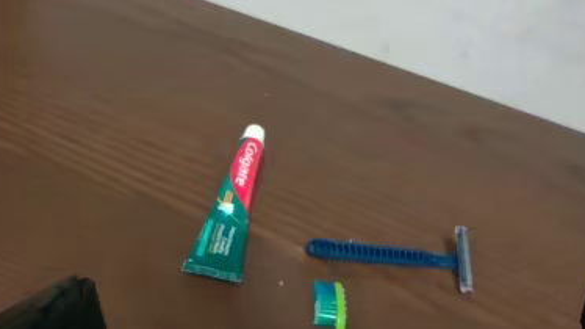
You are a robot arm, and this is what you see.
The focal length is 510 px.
If a sheet slid horizontally across the camera's lens and covered the toothpaste tube before the blue ribbed handle, which side did it come in from, left or right?
Left.
In a mirror-image copy of the picture, is the blue ribbed handle farther left than the toothpaste tube?
Yes.
